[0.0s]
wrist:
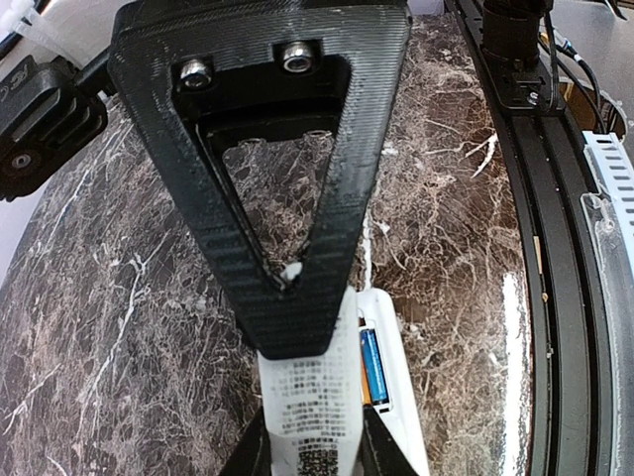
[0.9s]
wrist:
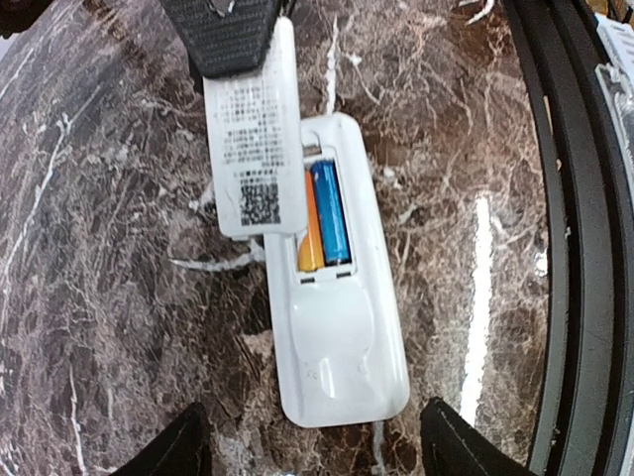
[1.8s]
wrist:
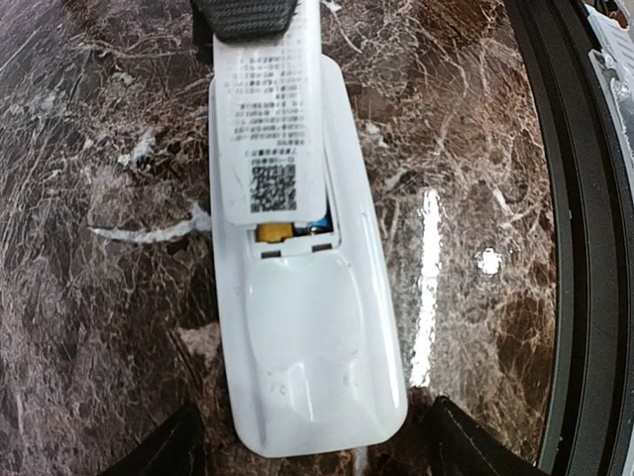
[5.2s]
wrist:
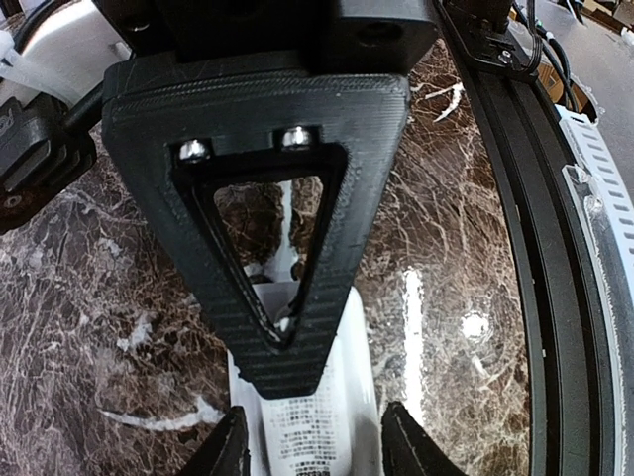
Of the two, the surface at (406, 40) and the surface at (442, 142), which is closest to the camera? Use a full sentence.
Of the surface at (442, 142) and the surface at (406, 40), the one nearer the lens is the surface at (406, 40).

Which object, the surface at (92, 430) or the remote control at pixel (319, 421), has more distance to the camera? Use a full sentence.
From the camera's viewpoint, the farther of the surface at (92, 430) and the remote control at pixel (319, 421) is the surface at (92, 430).

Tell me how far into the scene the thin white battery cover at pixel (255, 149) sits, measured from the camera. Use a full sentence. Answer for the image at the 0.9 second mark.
The thin white battery cover at pixel (255, 149) sits 81 mm from the camera.

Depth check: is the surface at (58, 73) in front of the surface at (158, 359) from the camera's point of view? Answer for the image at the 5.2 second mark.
Yes

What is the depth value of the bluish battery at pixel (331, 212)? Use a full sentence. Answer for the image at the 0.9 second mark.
The bluish battery at pixel (331, 212) sits 133 mm from the camera.

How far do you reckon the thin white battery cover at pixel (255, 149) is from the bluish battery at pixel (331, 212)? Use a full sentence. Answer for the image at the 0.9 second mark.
Between the thin white battery cover at pixel (255, 149) and the bluish battery at pixel (331, 212), the distance is 58 mm.

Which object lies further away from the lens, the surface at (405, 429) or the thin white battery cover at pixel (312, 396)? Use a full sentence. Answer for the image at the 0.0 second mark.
Depth comparison of the surface at (405, 429) and the thin white battery cover at pixel (312, 396): the farther is the surface at (405, 429).

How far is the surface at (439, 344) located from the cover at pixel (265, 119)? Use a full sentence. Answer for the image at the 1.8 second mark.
A string stretched from the surface at (439, 344) to the cover at pixel (265, 119) would measure 85 mm.

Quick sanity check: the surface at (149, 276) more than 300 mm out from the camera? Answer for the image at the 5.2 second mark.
No

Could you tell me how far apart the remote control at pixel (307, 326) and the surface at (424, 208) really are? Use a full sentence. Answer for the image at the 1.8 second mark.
The segment joining the remote control at pixel (307, 326) and the surface at (424, 208) has a length of 61 mm.

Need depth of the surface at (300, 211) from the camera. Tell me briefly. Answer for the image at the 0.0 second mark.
The depth of the surface at (300, 211) is 281 mm.

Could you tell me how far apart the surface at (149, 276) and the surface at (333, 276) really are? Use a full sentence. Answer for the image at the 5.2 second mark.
The surface at (149, 276) and the surface at (333, 276) sit about 100 mm from each other.

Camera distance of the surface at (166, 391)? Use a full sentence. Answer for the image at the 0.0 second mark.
The z-distance from the camera to the surface at (166, 391) is 235 mm.

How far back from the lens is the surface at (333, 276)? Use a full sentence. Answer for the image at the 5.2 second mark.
The z-distance from the camera to the surface at (333, 276) is 75 mm.

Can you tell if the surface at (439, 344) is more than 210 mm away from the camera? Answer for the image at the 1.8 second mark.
No

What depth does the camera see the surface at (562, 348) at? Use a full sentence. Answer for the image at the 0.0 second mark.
Along the camera's viewing axis, the surface at (562, 348) is 164 mm out.

